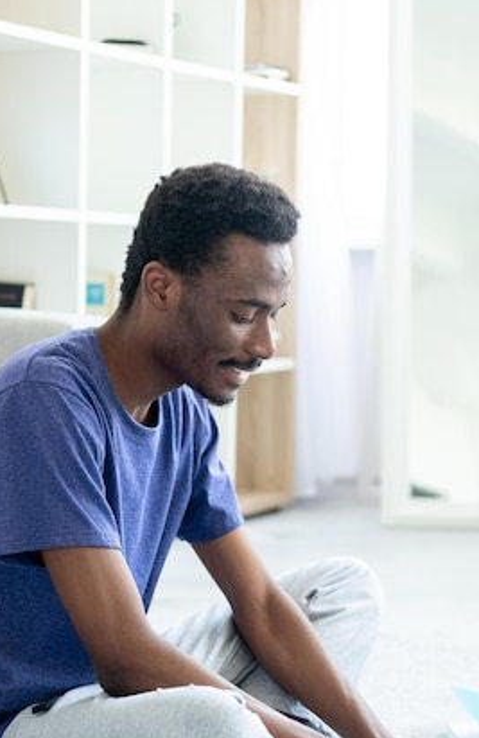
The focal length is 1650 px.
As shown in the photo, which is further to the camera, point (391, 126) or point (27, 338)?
point (391, 126)

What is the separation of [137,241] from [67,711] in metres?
0.49

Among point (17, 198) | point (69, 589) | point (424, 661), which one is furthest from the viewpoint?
point (17, 198)

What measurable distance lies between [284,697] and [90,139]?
2329mm

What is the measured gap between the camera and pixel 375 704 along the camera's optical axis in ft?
8.03

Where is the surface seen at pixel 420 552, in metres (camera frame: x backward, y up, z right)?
(-3.84, -0.43, 0.42)

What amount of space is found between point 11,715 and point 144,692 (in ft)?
0.59

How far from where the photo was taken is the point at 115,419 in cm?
173

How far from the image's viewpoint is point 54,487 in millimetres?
1612

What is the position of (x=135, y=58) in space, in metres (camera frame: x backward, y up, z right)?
(-3.80, 0.71, -0.24)

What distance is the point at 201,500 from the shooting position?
1.89 m

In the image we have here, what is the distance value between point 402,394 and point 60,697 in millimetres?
2588

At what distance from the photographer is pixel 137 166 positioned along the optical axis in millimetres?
3999

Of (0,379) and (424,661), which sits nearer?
(0,379)

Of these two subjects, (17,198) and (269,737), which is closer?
(269,737)

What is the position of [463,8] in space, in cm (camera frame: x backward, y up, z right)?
(-423, 92, 57)

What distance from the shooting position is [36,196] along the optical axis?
3739 mm

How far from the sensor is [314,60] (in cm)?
463

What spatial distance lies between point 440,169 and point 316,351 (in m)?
0.66

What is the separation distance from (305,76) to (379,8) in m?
0.34

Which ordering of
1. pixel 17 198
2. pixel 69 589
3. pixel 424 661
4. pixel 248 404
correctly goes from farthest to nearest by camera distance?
pixel 248 404
pixel 17 198
pixel 424 661
pixel 69 589

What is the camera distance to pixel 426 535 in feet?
13.4

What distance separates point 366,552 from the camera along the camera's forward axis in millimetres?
3816
